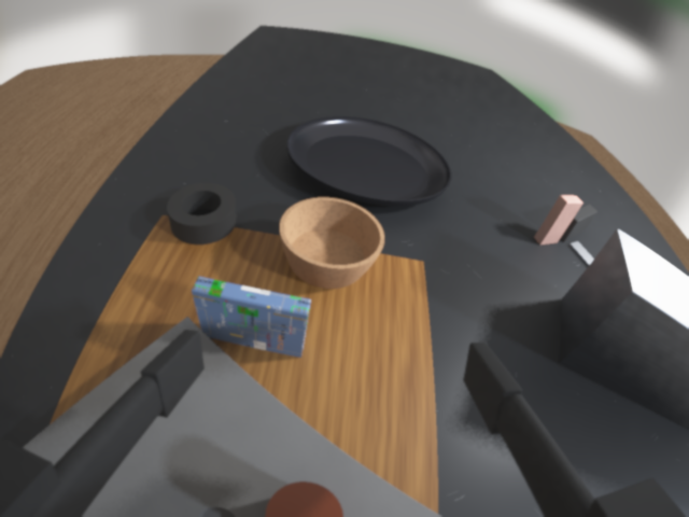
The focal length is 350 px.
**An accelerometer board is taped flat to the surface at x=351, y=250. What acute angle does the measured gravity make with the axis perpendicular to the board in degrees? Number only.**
0

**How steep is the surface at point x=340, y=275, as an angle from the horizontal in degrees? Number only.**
78

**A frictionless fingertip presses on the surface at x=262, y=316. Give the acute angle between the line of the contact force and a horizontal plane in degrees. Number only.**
0

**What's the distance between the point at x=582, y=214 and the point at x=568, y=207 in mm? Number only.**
63

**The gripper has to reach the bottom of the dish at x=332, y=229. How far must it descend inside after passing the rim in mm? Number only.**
24

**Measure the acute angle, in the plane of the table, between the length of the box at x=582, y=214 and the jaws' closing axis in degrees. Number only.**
33

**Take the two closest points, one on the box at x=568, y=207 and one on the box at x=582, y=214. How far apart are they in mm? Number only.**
10

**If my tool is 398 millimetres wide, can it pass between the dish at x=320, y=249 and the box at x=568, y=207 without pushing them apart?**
no

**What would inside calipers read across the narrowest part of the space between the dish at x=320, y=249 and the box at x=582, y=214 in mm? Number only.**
231

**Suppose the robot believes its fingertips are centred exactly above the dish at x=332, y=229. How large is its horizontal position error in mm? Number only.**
121

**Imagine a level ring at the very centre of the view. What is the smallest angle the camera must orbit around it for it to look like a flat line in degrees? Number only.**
44

